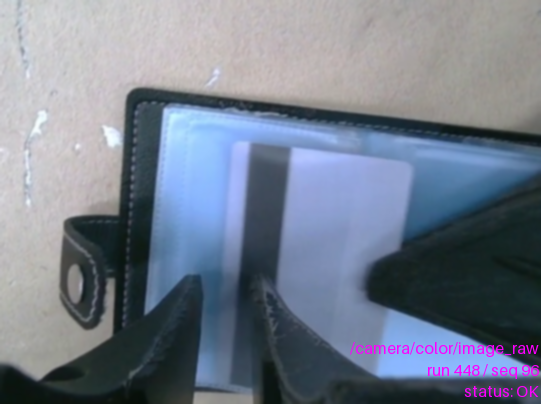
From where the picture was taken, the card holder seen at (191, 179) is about 14.8 cm away.
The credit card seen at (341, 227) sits 4.2 cm from the gripper's fingertips.
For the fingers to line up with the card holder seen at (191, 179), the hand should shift 1.0 cm to the left.
